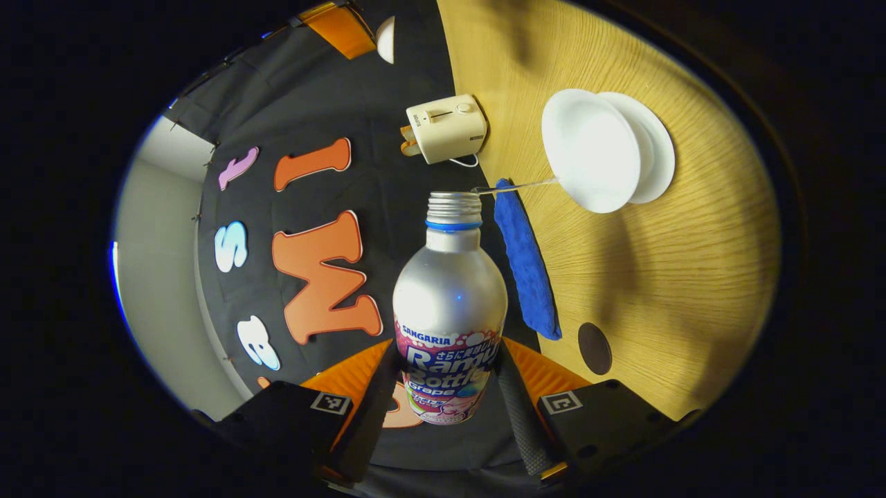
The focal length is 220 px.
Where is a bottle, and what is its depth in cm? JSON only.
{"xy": [450, 294], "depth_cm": 9.5}
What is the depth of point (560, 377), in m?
0.083
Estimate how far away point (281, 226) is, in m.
0.569
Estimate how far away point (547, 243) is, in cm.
33.8
